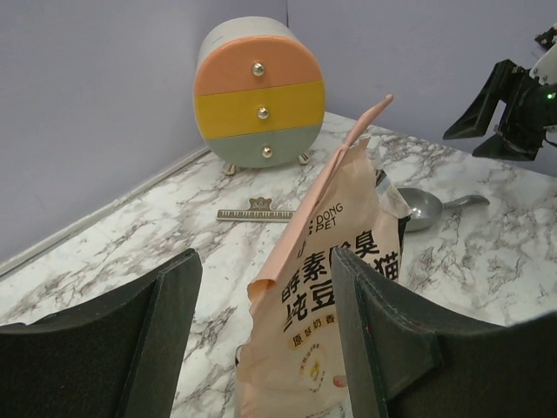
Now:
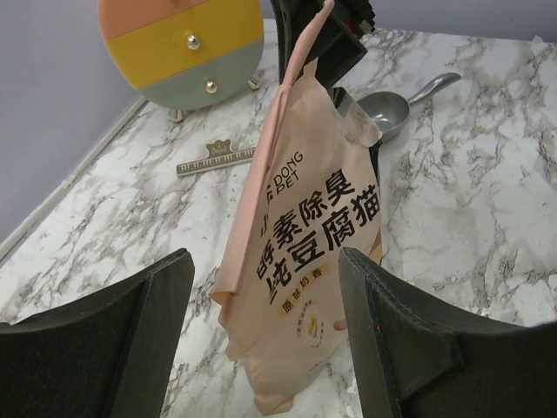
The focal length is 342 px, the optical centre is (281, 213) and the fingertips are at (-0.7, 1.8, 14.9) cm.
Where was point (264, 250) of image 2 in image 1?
[292, 277]
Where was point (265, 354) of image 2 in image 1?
[267, 379]
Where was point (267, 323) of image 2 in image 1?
[277, 347]
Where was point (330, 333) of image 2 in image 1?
[329, 385]
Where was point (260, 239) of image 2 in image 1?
[295, 260]
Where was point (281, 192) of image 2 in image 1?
[319, 230]
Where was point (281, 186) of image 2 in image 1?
[320, 226]
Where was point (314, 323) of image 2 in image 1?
[317, 367]
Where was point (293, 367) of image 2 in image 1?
[286, 410]
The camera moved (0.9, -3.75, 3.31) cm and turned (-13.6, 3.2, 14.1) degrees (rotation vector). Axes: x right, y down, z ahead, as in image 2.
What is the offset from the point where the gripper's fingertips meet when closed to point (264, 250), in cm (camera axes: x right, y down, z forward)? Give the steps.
In image 1: (292, 277)
Lens distortion: small
With the camera's turn undone = (292, 277) rotated by (13.6, -3.2, -14.1) degrees = (278, 194)
Shift in y = 194 − 250 = -56 px
Pixels from centre = 194 − 213 = -19 px
Depth = (focal length × move down − pixels from centre × move ahead) ÷ shift = (342 × (-3.75) − (-19) × 3.31) ÷ (-56) = (-1282.5 − (-62.89)) ÷ (-56) = -1219.61 ÷ (-56) = 21.8 cm
Right of the camera = (x − centre x) × depth ÷ focal length = (264 − 281) × 21.8 ÷ 342 = -1.1 cm
Down from the camera = (y − centre y) × depth ÷ focal length = (250 − 213) × 21.8 ÷ 342 = 2.4 cm
From the fingertips = (right, down, depth) − fingertips = (-1.1, 2.4, 21.8) − (-0.7, 1.8, 14.9) = (-0.4, 0.6, 6.9) cm
Between the fingers? no
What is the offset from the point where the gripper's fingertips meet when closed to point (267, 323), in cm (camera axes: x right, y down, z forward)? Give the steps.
In image 1: (277, 347)
Lens distortion: small
With the camera's turn undone = (277, 347) rotated by (13.6, -3.2, -14.1) degrees = (280, 260)
Shift in y = 260 − 323 = -63 px
Pixels from centre = 260 − 213 = 47 px
Depth = (focal length × move down − pixels from centre × move ahead) ÷ shift = (342 × (-3.75) − 47 × 3.31) ÷ (-63) = (-1282.5 − 155.57) ÷ (-63) = -1438.07 ÷ (-63) = 22.8 cm
Right of the camera = (x − centre x) × depth ÷ focal length = (267 − 281) × 22.8 ÷ 342 = -0.9 cm
Down from the camera = (y − centre y) × depth ÷ focal length = (323 − 213) × 22.8 ÷ 342 = 7.3 cm
From the fingertips = (right, down, depth) − fingertips = (-0.9, 7.3, 22.8) − (-0.7, 1.8, 14.9) = (-0.2, 5.5, 7.9) cm
Between the fingers? no
